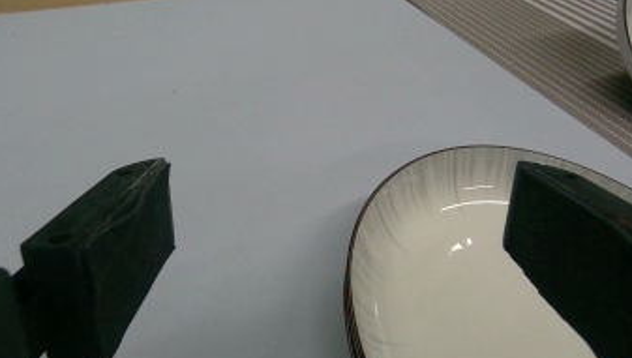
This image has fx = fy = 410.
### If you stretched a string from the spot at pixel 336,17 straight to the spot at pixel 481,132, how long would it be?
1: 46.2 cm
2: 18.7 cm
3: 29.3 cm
2

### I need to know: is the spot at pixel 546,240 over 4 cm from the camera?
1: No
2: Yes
2

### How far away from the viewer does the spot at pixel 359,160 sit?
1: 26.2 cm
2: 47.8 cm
1

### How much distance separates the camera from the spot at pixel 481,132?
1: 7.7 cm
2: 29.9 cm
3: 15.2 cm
2

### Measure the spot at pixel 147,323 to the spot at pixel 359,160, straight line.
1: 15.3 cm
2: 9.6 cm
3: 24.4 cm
1

